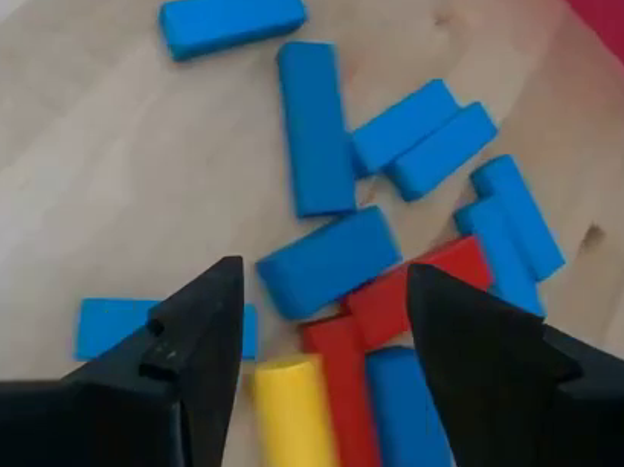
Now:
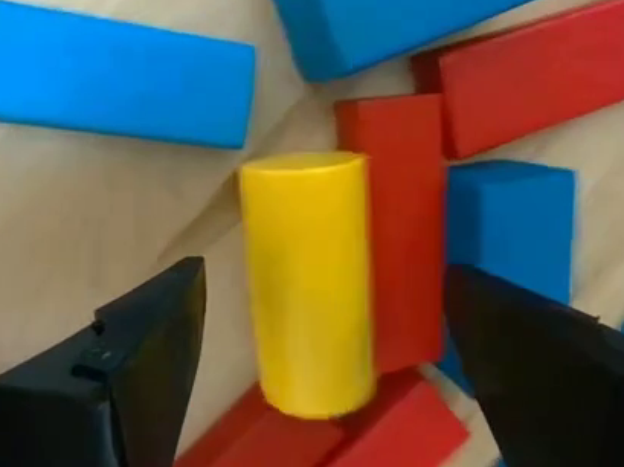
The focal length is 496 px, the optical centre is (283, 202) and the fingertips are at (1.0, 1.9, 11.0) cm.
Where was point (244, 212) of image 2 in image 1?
[256, 397]
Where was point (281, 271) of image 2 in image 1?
[280, 431]
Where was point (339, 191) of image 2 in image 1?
[308, 377]
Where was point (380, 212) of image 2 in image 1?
[332, 386]
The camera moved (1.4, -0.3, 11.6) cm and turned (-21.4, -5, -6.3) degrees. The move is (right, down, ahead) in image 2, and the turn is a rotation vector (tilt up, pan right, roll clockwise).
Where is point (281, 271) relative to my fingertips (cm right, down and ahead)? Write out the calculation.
In image 1: (280, 431)
Lens distortion: small, but the parallax is too slight for a reliable depth
Depth ≈ 11.2 cm
Right of the camera = (x - centre x) · depth / focal length = (281 - 283) · 11.2 / 496 = 0.0 cm
Down from the camera = (y - centre y) · depth / focal length = (271 - 202) · 11.2 / 496 = 1.6 cm
From the fingertips = (right, down, depth) - fingertips = (0.0, 1.6, 11.2) - (1.0, 1.9, 11.0) = (-1.0, -0.3, 0.2) cm
If I closed now, would that point be between the fingertips? yes
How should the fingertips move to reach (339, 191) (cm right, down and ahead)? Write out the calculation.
In image 1: (308, 377)
Lens distortion: small
Without the rotation = (308, 377) rotated by (21.4, 5, 6.3) degrees = (341, 190)
Parallax in x = 341 - 339 = 2 px, too small to triangulate
Depth ≈ 10.7 cm
Right of the camera = (x - centre x) · depth / focal length = (339 - 283) · 10.7 / 496 = 1.2 cm
Down from the camera = (y - centre y) · depth / focal length = (191 - 202) · 10.7 / 496 = -0.2 cm
From the fingertips = (right, down, depth) - fingertips = (1.2, -0.2, 10.7) - (1.0, 1.9, 11.0) = (0.2, -2.1, -0.3) cm
If I closed now, would that point be between the fingertips? no
